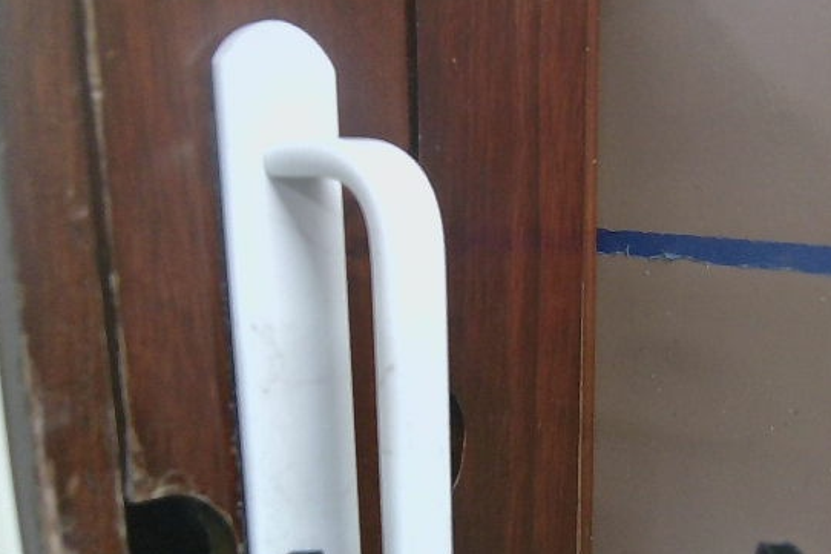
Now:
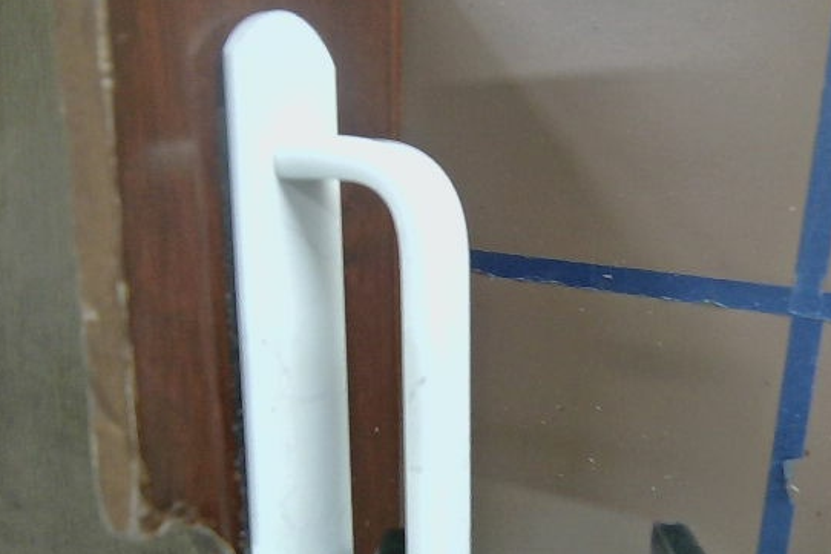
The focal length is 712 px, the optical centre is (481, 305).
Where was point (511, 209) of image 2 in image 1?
[732, 188]
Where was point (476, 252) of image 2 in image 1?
[684, 238]
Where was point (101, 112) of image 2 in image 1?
moved
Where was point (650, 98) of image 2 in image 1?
out of view
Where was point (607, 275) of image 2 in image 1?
out of view
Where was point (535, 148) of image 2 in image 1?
[764, 116]
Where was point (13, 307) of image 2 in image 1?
hidden
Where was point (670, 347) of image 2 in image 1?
out of view
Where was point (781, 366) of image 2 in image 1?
out of view
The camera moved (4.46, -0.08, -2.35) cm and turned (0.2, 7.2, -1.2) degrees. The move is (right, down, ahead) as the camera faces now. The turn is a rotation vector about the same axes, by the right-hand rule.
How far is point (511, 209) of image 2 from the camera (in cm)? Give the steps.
Same point in image 1: (732, 188)
Lens distortion: small
Corrected for the turn = (732, 188) rotated by (-0.2, -7.2, 1.2) degrees = (637, 199)
Disparity in x = 637 - 511 = 126 px
Pixels from centre = 637 - 481 = 156 px
Depth = (focal length * move right - pixels from centre * move ahead) / disparity = (712 * 4.46 - 156 * (-2.35)) / 126 = (3175.52 - (-366.6)) / 126 = 3542.12 / 126 = 28.1 cm
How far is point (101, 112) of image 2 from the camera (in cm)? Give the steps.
Same point in image 1: it moved, so can't triangulate
Estimated depth ~ 11.6 cm
